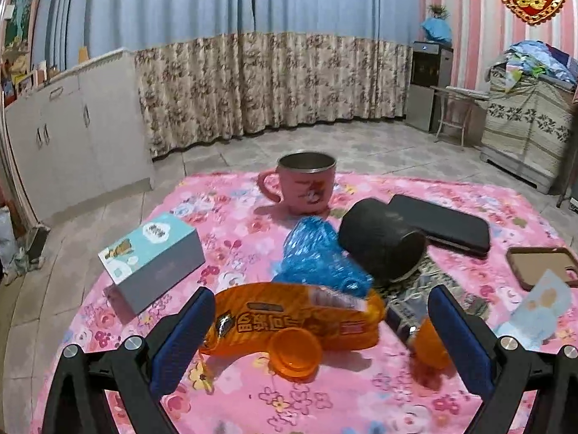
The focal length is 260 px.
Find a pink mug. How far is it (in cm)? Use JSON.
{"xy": [304, 173], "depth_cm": 31.6}
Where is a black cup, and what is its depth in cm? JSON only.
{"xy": [377, 238], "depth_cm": 23.2}
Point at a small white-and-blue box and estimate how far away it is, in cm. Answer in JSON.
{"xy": [146, 263], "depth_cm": 20.6}
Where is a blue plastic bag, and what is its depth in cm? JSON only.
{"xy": [314, 259], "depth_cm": 21.6}
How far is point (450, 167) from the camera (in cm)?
177.6
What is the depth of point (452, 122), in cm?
233.2
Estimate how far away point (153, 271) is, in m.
0.214
